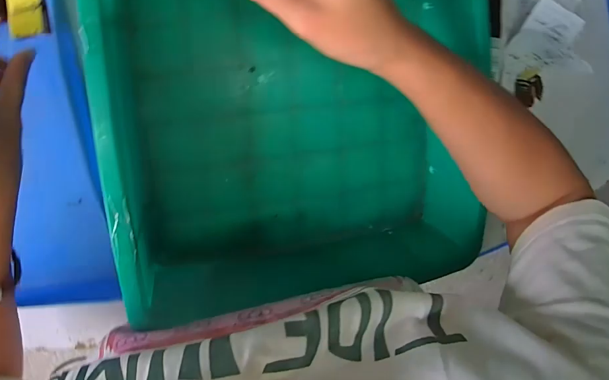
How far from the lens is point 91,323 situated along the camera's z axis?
0.344m

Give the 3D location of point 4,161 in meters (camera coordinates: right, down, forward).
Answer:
(-0.178, -0.010, 0.198)

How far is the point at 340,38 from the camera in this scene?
215 mm

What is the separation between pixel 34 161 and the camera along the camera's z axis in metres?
0.277

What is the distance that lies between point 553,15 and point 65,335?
1.910 ft

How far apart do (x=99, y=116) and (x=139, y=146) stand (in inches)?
3.51

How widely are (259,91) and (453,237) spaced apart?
217 mm

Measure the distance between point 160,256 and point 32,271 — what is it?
0.400 ft

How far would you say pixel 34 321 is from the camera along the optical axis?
0.329m

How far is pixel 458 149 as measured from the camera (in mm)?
273

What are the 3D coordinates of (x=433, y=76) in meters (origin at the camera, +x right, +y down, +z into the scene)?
(0.080, -0.063, 0.231)

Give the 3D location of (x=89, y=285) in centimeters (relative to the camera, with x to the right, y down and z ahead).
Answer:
(-18.7, 9.4, 32.7)

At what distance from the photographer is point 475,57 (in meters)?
0.285

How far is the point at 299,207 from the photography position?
35.5 centimetres

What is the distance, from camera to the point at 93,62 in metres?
0.202

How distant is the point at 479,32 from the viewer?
10.87 inches
